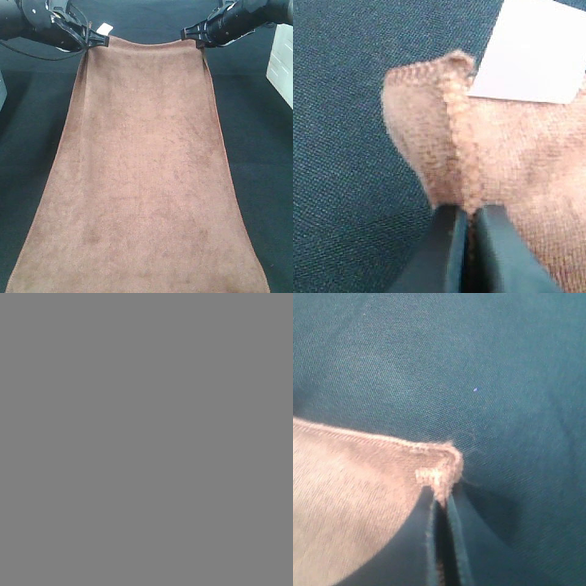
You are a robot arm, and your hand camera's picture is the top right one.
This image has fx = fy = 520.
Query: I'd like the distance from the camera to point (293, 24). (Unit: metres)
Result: 0.33 m
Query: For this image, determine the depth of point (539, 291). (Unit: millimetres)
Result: 83 mm
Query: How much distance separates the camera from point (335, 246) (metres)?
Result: 0.26 m
